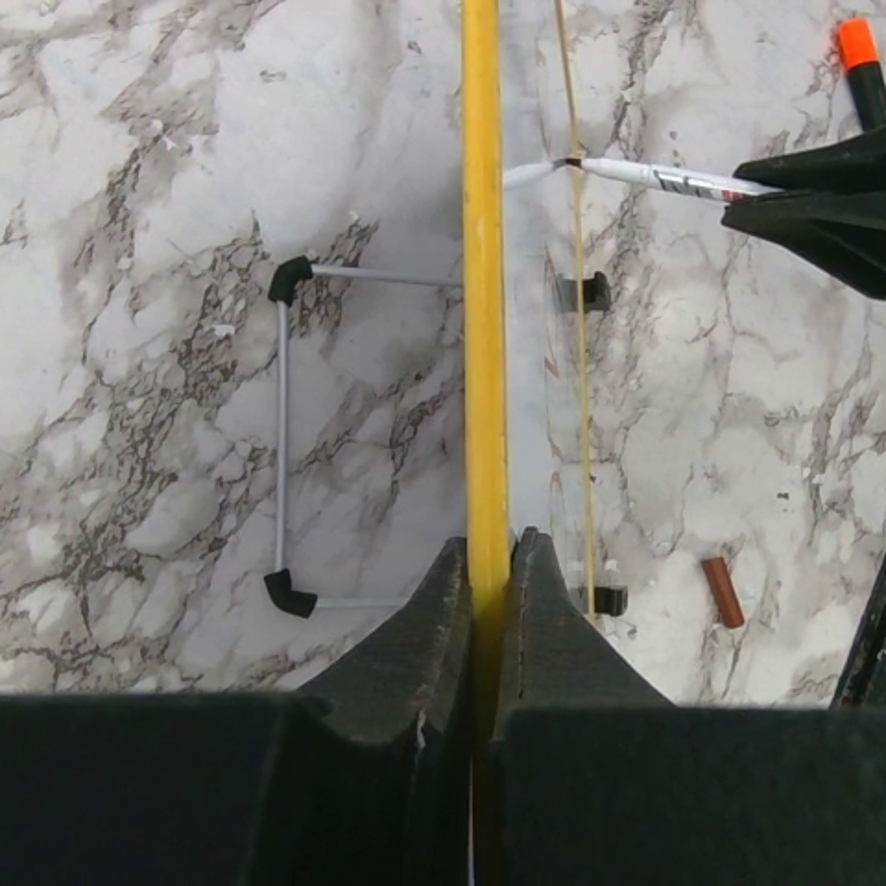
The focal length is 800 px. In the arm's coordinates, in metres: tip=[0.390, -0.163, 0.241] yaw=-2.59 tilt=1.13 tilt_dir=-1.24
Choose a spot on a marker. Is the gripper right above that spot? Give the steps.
Marker: at (654, 178)
Spot straight below the gripper: (297, 594)
Offset right in the image ≈ 0.120 m
Offset up in the image ≈ 0.170 m
Image right, in the arm's axes = (cos(yaw), sin(yaw)) = (cos(-2.59), sin(-2.59)) = (-0.852, -0.524)
Image up, in the arm's axes = (-sin(yaw), cos(yaw)) = (0.524, -0.852)
Move = offset right × image right + offset up × image up = 0.120 × (-0.852, -0.524) + 0.170 × (0.524, -0.852) = (-0.013, -0.208) m
Goal = tip + move = (0.390, -0.163) + (-0.013, -0.208) = (0.377, -0.371) m
Length of the move = √((-0.013)² + (-0.208)²) = 0.208 m
Lined up (within 0.02 m)? 0.208 ≥ 0.02, so no
